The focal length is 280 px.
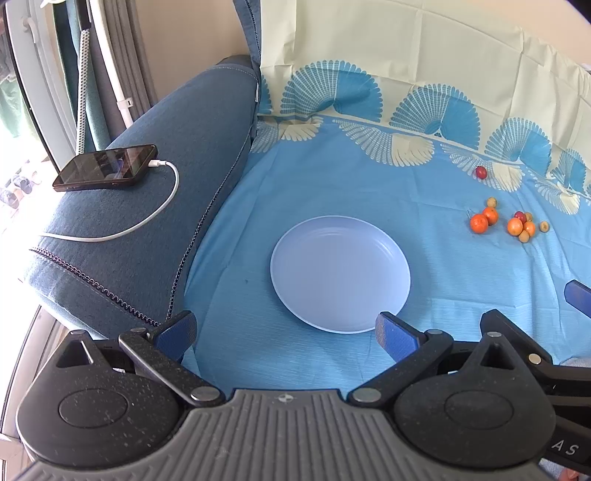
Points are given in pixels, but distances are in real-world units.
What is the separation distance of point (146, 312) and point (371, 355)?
10.60 inches

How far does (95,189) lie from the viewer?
270 millimetres

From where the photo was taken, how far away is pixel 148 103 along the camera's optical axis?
0.810m

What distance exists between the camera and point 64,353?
67mm

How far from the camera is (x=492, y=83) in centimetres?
47.5

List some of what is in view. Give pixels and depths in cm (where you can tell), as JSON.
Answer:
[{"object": "white charging cable", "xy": [149, 218]}, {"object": "sofa armrest", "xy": [155, 236], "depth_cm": 28.9}, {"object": "phone", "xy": [104, 167], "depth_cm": 28.4}, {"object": "empty pale-blue plate", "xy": [339, 274], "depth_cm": 38.2}]

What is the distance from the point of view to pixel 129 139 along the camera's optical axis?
34.4 cm

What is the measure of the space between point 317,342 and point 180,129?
36.8cm

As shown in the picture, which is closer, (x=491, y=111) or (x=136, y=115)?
(x=491, y=111)

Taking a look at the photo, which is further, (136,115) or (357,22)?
(136,115)

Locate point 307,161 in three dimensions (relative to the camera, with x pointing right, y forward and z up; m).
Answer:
(0.040, 0.547, 0.177)

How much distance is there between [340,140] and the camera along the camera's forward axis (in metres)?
0.580

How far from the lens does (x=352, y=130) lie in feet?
1.951

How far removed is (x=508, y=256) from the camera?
15.62 inches

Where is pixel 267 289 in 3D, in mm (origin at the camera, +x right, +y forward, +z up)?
(-27, 371, -57)

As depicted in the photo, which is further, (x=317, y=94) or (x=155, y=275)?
(x=317, y=94)

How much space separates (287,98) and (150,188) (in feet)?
1.475

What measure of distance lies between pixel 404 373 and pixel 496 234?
1.744 feet
